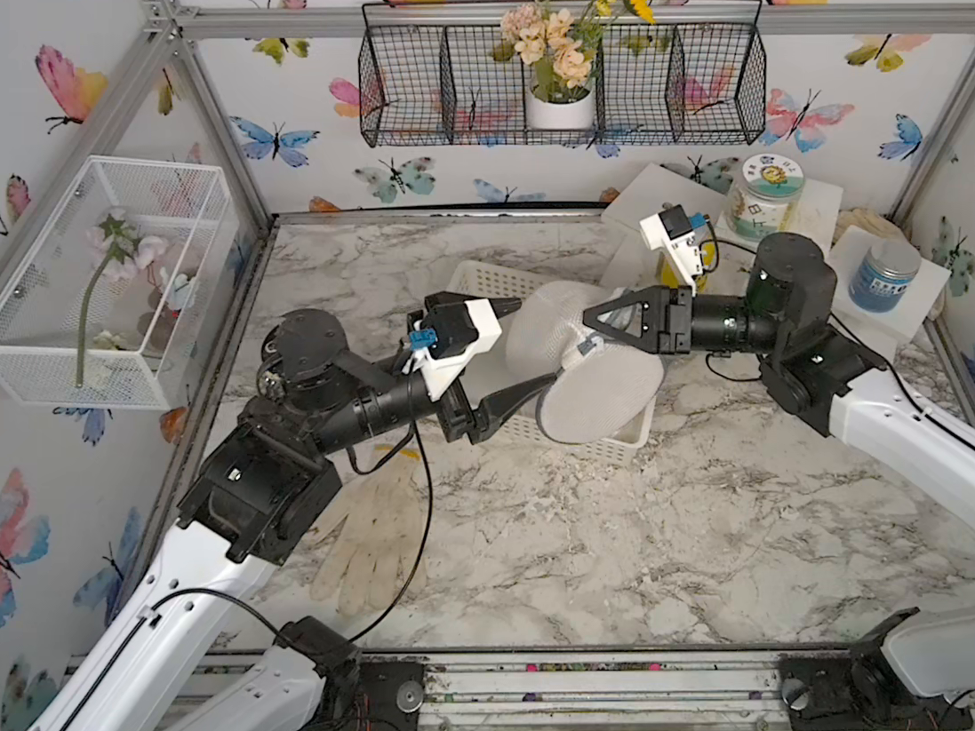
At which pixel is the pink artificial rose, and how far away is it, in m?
(116, 249), 0.756 m
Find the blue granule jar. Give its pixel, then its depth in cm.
(877, 283), 86.2 cm
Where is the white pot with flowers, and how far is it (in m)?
(555, 46), 0.824 m
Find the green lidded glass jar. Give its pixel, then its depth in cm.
(771, 181), 83.6 cm
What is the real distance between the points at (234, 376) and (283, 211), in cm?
37.4
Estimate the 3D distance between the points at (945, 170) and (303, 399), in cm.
112.6
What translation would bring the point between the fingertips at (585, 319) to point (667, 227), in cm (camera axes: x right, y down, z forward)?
8.0, -9.1, -0.9
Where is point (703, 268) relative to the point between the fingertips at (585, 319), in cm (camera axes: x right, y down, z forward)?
11.8, -5.1, 0.0
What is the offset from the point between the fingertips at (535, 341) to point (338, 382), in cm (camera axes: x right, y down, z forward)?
-13.5, 1.8, -12.1
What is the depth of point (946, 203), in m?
1.197
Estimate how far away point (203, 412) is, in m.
1.041
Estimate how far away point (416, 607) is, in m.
0.821
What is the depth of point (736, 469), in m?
0.932
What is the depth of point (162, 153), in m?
1.001
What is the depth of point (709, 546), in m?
0.864
